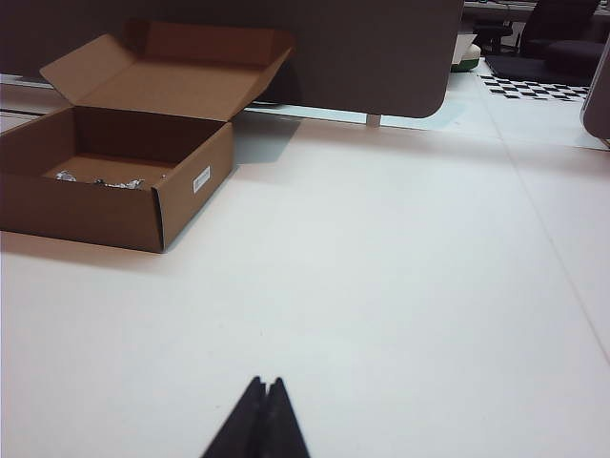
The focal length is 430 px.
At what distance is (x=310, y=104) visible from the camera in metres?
0.704

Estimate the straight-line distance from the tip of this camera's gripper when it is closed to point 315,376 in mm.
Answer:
191

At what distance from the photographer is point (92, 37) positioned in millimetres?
722

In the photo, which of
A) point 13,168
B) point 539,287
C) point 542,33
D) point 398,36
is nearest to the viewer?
point 539,287

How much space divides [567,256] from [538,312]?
0.103 metres

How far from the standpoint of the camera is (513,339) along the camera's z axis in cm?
31.5

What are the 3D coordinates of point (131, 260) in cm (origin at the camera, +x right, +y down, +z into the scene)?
(-15.3, 2.8, 37.0)

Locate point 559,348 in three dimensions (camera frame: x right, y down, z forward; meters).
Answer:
(0.176, 0.086, 0.309)

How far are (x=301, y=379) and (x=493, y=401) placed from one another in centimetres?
11.9

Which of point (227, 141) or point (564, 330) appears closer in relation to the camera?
point (564, 330)

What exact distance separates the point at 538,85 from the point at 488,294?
848mm

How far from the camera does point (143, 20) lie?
2.190ft

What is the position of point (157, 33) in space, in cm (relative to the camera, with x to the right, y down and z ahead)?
(-23.3, -29.5, 66.5)

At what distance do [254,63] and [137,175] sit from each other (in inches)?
10.10

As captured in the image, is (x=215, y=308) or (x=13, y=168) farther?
(x=13, y=168)

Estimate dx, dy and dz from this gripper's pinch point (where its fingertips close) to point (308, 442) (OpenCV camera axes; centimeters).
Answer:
(0.8, 8.1, 14.4)

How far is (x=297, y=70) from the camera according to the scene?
67.8cm

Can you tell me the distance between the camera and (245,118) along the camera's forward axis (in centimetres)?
70.6

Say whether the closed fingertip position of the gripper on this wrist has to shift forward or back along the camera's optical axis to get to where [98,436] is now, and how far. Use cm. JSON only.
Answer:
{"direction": "forward", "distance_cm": 14.0}

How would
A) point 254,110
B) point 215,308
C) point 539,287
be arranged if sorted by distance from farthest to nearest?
point 254,110
point 539,287
point 215,308

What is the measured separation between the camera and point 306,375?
0.911 ft

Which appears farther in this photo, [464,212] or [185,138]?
[185,138]

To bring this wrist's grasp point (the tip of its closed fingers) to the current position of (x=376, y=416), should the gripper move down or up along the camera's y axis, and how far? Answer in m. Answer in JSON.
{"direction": "down", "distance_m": 0.074}

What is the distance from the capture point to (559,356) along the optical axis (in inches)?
11.94

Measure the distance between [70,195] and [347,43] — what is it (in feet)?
1.477

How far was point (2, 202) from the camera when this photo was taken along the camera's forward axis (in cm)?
38.1
